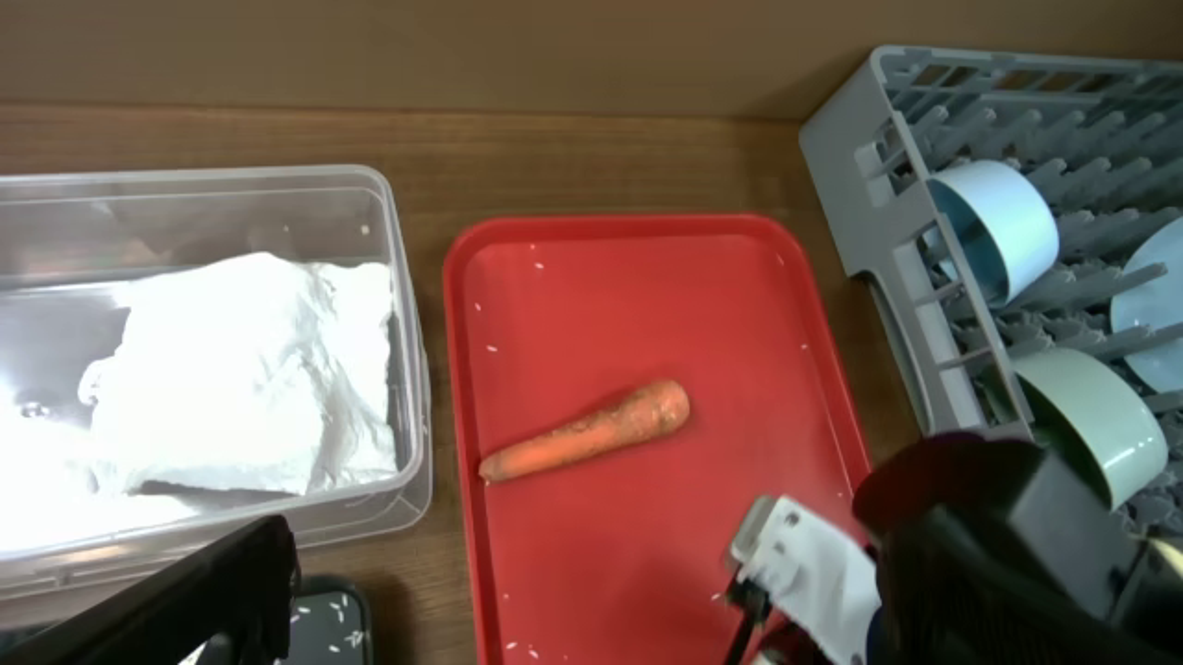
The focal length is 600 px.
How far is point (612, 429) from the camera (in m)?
0.395
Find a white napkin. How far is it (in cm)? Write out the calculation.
Location: (235, 390)
Opposite edges: (234, 260), (239, 489)
Size in the image = sqrt((239 - 234)^2 + (489 - 260)^2) = 229 px
True size ≈ 13.2 cm
Depth = focal length * true size / size in the image = 600 * 13.2 / 229 = 34.6 cm
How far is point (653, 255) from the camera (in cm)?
48.6
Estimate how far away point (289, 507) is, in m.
0.309
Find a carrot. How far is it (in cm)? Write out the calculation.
Location: (651, 414)
Opposite edges: (478, 469), (689, 399)
Size in the image = sqrt((689 - 478)^2 + (469 - 399)^2) = 222 px
True size ≈ 14.6 cm
Depth = focal length * true size / size in the image = 600 * 14.6 / 222 = 39.5 cm
